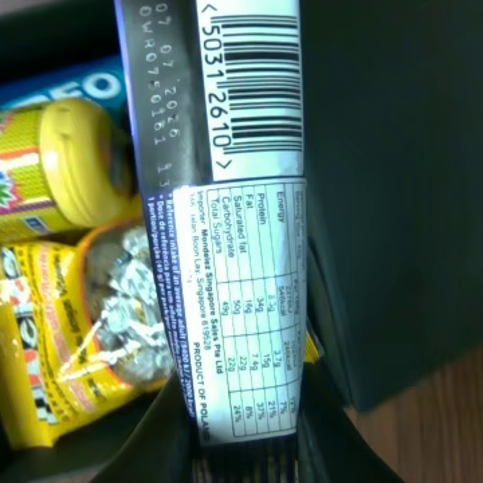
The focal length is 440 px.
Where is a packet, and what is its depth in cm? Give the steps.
Pixel: (63, 310)
Opposite edges: (50, 241), (89, 423)
Span in the image = sqrt((89 - 50)**2 + (423 - 241)**2) = 186 px
Actual span ~ 9.1 cm
Distance from the camera = focal length * actual span / span in the image = 440 * 9.1 / 186 = 21.5 cm
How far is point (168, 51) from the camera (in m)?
0.069
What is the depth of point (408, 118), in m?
0.203
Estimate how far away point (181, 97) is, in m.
0.069
